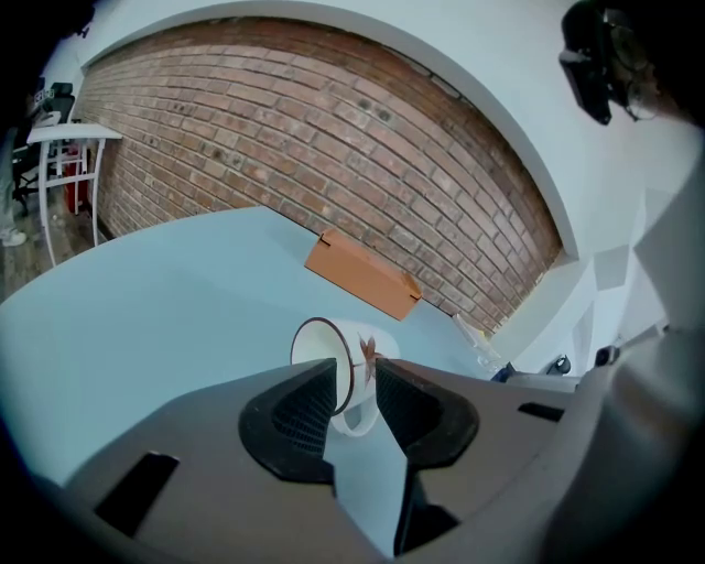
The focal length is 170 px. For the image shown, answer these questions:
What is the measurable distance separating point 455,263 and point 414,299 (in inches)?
14.38

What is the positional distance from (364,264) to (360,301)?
0.251 feet

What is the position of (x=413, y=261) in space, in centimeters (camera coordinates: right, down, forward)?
(20.8, -6.4, 56.9)

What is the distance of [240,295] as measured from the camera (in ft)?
0.591

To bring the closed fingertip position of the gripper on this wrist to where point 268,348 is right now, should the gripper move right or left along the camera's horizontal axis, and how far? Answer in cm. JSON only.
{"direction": "left", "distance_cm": 9.6}

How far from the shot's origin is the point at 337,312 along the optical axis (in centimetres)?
26.6

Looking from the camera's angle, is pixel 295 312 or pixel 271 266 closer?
pixel 295 312

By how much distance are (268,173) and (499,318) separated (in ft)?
3.913

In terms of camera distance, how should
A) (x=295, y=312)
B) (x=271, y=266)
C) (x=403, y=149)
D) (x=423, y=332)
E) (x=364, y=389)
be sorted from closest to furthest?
(x=364, y=389) < (x=295, y=312) < (x=271, y=266) < (x=423, y=332) < (x=403, y=149)

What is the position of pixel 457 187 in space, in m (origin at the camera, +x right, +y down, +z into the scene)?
(0.340, -0.305, 0.460)

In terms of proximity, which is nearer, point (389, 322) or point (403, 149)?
point (389, 322)

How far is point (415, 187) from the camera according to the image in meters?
0.466

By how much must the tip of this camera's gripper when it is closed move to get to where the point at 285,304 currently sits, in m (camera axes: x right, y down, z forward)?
(-0.102, -0.019, 0.104)

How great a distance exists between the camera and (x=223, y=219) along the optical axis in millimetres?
281

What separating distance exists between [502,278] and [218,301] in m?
0.925

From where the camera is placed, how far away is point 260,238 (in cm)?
31.3

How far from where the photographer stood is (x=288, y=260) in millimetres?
307

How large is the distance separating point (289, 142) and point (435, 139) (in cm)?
45.3

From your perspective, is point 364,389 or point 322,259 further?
point 322,259

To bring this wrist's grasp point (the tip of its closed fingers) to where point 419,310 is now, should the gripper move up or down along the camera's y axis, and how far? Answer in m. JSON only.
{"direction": "down", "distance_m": 0.042}

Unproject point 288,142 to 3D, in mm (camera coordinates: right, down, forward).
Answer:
(-205, -419, 404)

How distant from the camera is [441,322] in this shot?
530mm

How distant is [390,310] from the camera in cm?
34.7

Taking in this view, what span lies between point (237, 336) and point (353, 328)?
0.118 metres

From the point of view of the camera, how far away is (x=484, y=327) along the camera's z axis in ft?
2.349

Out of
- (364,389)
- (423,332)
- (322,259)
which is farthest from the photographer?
(423,332)

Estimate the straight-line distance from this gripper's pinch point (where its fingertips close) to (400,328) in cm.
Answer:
24.8
